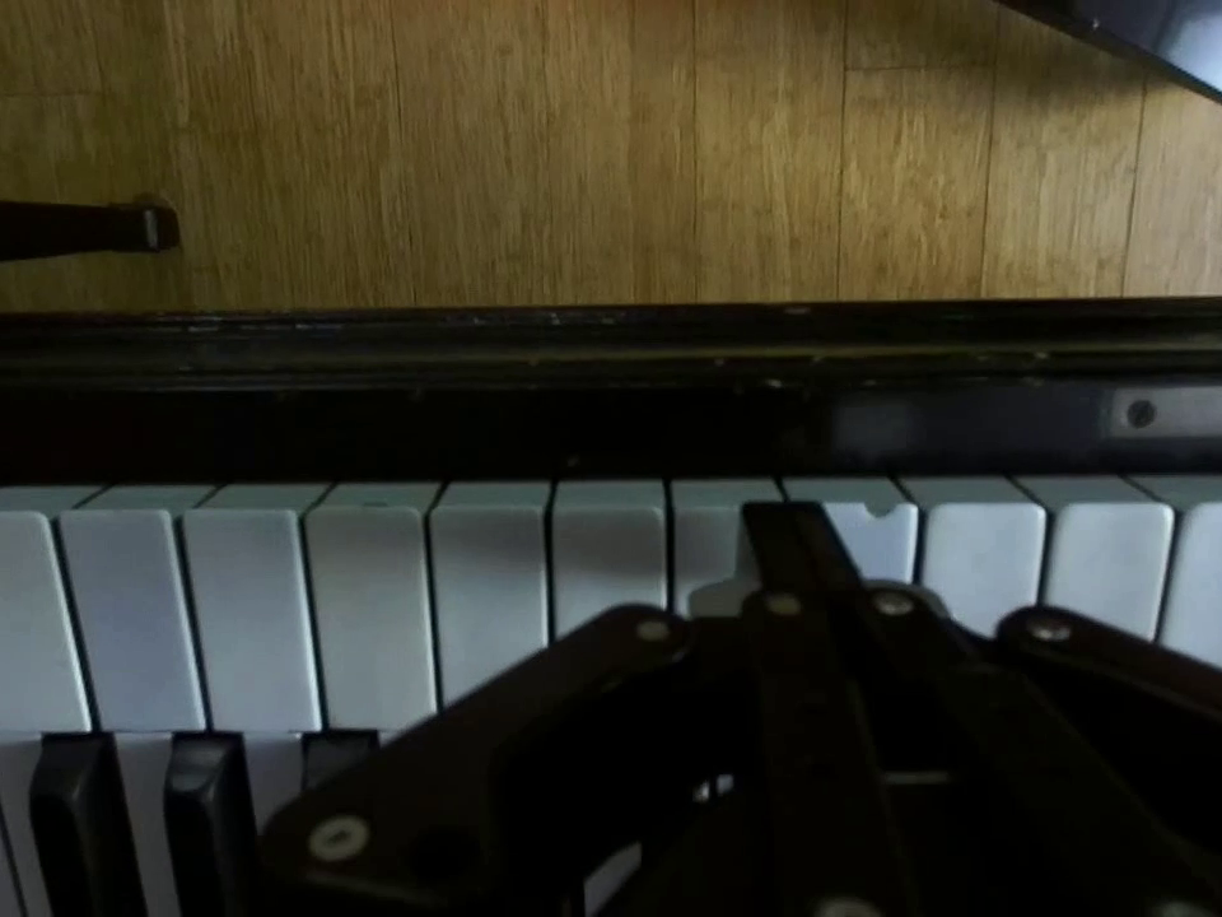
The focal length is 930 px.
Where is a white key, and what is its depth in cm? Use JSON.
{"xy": [983, 517], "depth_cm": 17.4}
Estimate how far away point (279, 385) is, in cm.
19.2
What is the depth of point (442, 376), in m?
0.192
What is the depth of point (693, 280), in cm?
90.5
